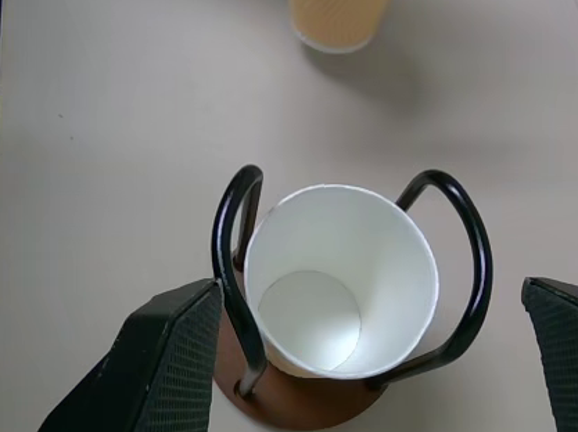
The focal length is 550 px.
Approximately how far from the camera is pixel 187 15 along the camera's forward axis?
1.128 ft

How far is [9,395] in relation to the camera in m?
0.258

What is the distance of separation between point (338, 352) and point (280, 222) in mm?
88

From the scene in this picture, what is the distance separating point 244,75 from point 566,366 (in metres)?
0.280

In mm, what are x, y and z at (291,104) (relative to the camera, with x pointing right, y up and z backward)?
(2, 67, -332)

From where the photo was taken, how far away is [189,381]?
0.272 feet

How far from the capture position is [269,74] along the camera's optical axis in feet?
1.106

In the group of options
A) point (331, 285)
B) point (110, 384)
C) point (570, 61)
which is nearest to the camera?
point (110, 384)

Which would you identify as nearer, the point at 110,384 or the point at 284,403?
the point at 110,384

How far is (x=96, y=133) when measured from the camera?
309 millimetres

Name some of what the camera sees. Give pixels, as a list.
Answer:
- wire cup holder (295,396)

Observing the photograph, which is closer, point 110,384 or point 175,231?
point 110,384

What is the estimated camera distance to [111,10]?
33.8 cm

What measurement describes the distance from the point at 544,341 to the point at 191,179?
9.34 inches

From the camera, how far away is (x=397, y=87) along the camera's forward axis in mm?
347

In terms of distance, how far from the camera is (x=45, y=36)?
326 millimetres

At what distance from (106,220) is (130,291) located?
0.133ft

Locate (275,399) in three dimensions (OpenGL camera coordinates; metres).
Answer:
(-0.007, -0.090, -0.265)
